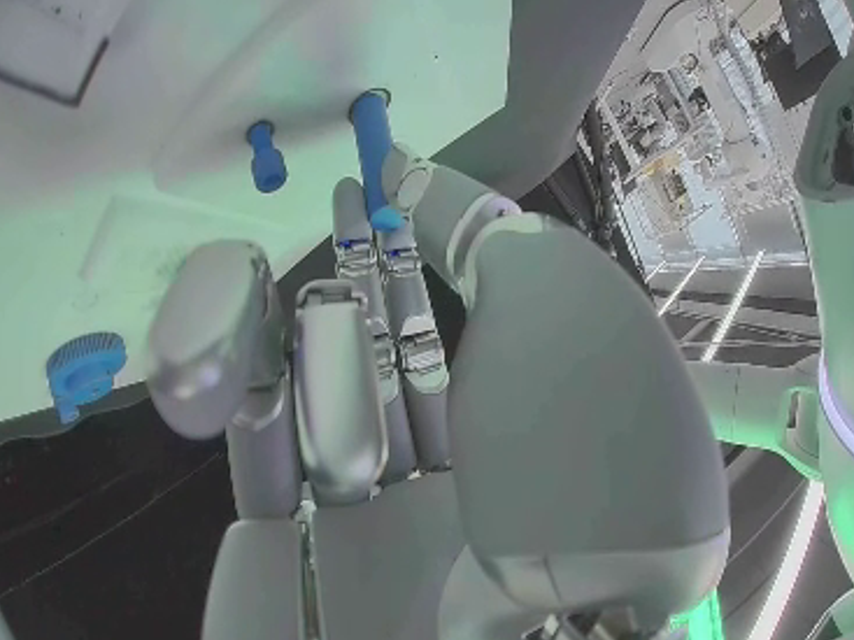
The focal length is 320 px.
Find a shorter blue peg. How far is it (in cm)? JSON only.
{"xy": [266, 154], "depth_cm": 9.8}
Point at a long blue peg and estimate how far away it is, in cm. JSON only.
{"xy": [371, 143], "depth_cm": 12.4}
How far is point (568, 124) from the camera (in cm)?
40.3
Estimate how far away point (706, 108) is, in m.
2.509
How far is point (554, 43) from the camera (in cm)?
19.2
